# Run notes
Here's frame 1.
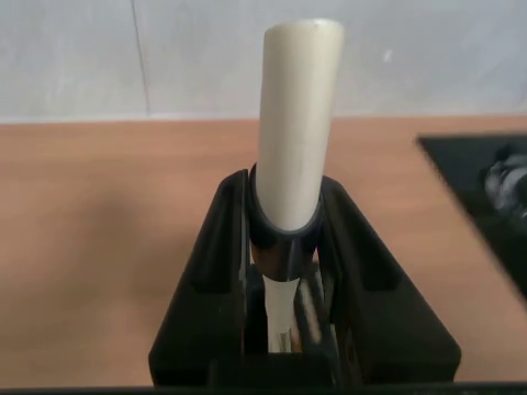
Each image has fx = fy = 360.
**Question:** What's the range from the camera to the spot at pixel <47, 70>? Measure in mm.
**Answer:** Maybe 576 millimetres.

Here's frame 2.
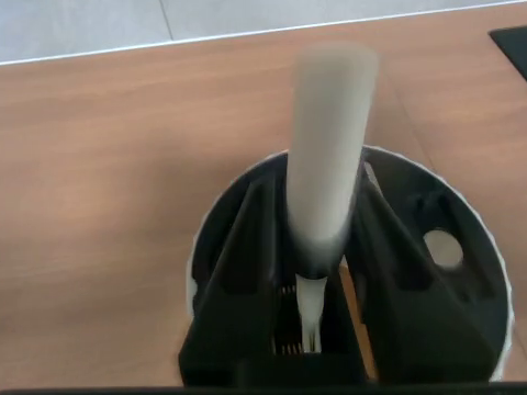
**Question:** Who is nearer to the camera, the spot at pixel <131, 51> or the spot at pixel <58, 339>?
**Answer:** the spot at pixel <58, 339>

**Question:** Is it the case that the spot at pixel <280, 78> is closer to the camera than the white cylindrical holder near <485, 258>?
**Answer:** no

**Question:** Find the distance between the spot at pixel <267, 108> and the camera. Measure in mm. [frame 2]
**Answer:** 493 millimetres or so.

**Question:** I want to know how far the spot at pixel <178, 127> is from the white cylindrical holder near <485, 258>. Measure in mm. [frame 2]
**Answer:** Looks like 404 millimetres.

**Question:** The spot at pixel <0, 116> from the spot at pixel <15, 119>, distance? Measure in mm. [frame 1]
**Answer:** Just about 25 millimetres.

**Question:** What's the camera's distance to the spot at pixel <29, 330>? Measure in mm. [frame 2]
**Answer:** The camera is 346 millimetres from the spot at pixel <29, 330>.

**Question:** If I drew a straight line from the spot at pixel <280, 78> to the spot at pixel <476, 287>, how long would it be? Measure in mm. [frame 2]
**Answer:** I'd say 434 millimetres.

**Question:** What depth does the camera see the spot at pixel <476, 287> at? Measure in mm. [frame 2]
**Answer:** It's about 159 millimetres away.

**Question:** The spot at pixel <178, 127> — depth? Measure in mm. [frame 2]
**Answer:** Depth: 480 millimetres.

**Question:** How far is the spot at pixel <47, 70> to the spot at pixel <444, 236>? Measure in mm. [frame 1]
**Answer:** Estimated: 702 millimetres.

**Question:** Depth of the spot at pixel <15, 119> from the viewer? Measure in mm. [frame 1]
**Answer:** 616 millimetres from the camera.

